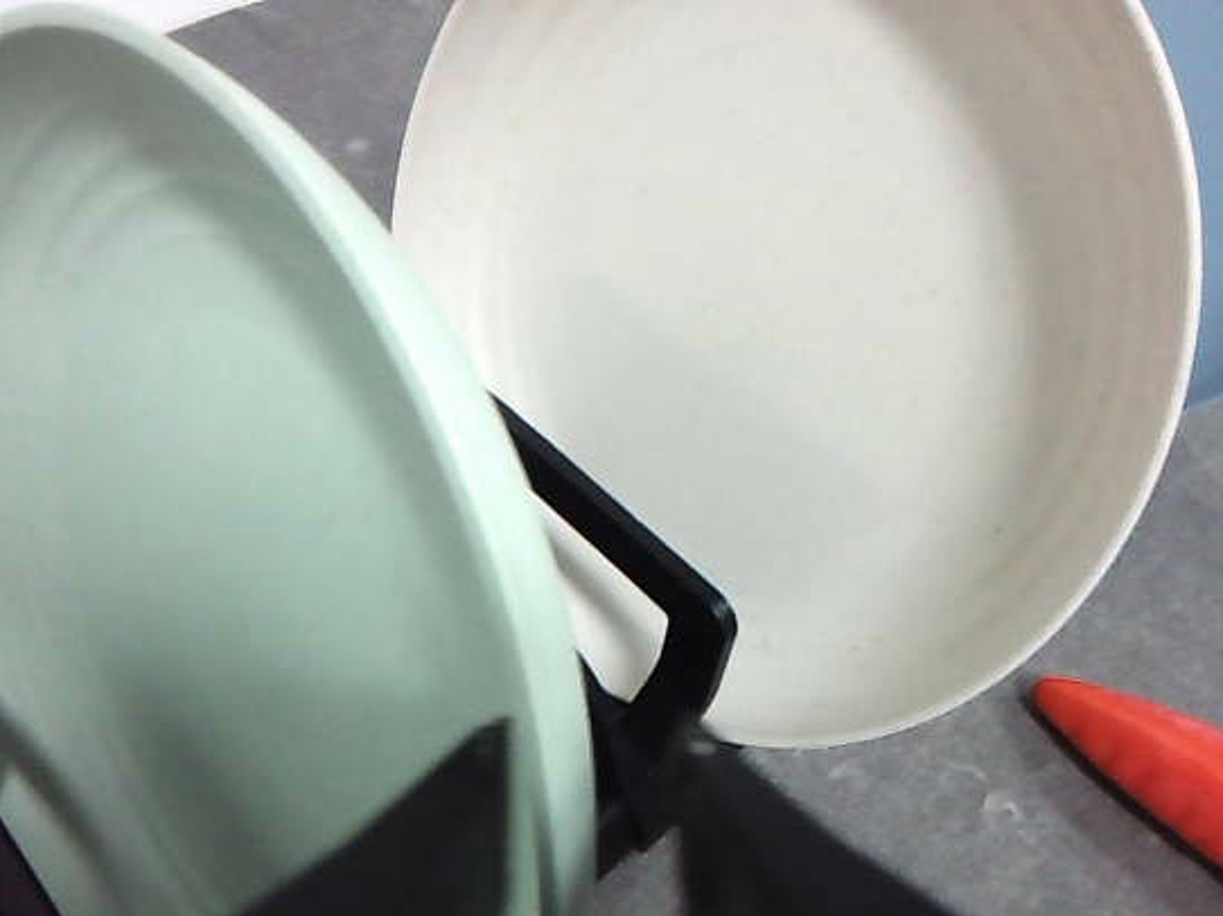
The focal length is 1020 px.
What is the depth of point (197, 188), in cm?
16.9
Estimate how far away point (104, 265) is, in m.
0.199
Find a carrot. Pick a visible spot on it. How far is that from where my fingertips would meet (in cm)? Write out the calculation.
Where the fingertips would meet: at (591, 749), depth ≈ 13.3 cm
Carrot: at (1210, 784), depth ≈ 26.1 cm
Forward = object depth - fingertip depth = 26.1 - 13.3 = 12.8 cm
Right of the fingertips ≈ 15.7 cm
Down from the fingertips ≈ 3.4 cm
Straight-line distance = √(forward² + right² + down²) = √(12.8² + 15.7² + 3.4²) = 20.5 cm
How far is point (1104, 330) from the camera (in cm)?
18.0
